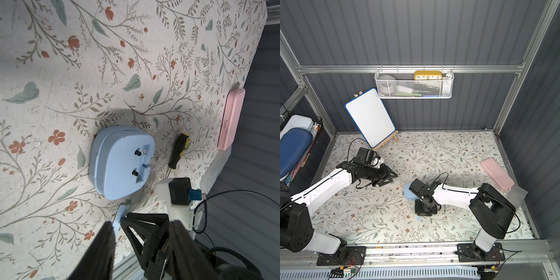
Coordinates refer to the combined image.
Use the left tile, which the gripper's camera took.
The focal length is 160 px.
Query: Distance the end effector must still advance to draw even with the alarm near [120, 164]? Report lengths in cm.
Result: Around 10 cm forward.
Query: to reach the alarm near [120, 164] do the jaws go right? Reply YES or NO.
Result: NO.
